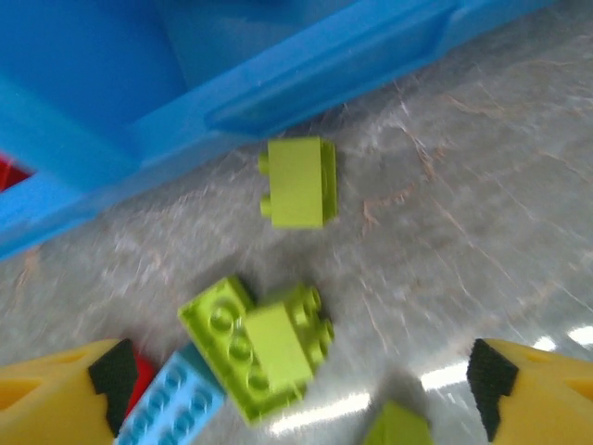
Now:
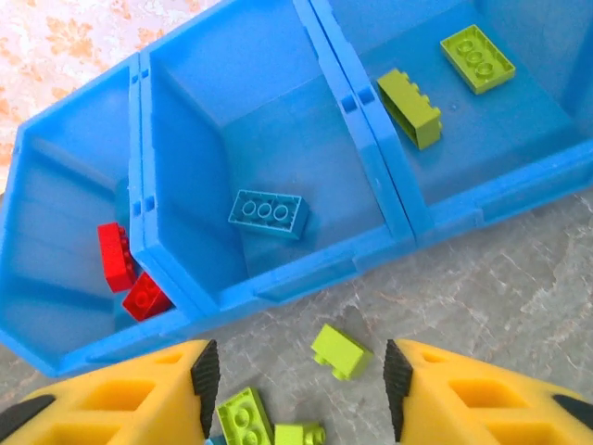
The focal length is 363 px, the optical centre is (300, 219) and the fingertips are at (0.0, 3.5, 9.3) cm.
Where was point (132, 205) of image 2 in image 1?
out of view
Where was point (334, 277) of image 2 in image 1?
[379, 72]
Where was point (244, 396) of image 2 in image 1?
[218, 290]
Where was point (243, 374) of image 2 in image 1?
[210, 253]
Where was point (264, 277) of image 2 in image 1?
[226, 83]
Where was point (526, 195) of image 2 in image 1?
out of view
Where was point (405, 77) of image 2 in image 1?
out of view
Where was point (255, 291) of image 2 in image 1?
[211, 117]
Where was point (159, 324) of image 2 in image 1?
[23, 204]
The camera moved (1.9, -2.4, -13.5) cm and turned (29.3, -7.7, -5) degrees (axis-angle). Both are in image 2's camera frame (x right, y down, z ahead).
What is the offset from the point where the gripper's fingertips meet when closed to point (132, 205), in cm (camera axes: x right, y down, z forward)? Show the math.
In image 1: out of view, so can't triangulate
Depth by eye ≈ 24.3 cm
Right of the camera = (x - centre x) × depth / focal length = (132 - 300) × 24.3 / 363 = -11.2 cm
Down from the camera = (y - centre y) × depth / focal length = (205 - 219) × 24.3 / 363 = -0.9 cm
From the fingertips = (right, down, depth) - fingertips = (-11.2, -0.9, 24.3) - (0.0, 3.5, 9.3) = (-11.2, -4.4, 15.0) cm
Between the fingers? no
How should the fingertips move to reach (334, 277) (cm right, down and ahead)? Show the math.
In image 1: (379, 72)
Lens distortion: small
Without the rotation = (379, 72) rotated by (-29.3, 7.7, 5) degrees = (430, 273)
Disparity in x = 430 - 334 = 96 px
Pixels from centre = 430 - 300 = 130 px
Depth = (focal length × move right - pixels from centre × move ahead) / disparity = (363 × 1.9 - 130 × (-13.5)) / 96 = (689.7 - (-1755)) / 96 = 2444.7 / 96 = 25.5 cm
Right of the camera = (x - centre x) × depth / focal length = (334 - 300) × 25.5 / 363 = 2.4 cm
Down from the camera = (y - centre y) × depth / focal length = (277 - 219) × 25.5 / 363 = 4.1 cm
From the fingertips = (right, down, depth) - fingertips = (2.4, 4.1, 25.5) - (0.0, 3.5, 9.3) = (2.4, 0.6, 16.2) cm
Between the fingers? no
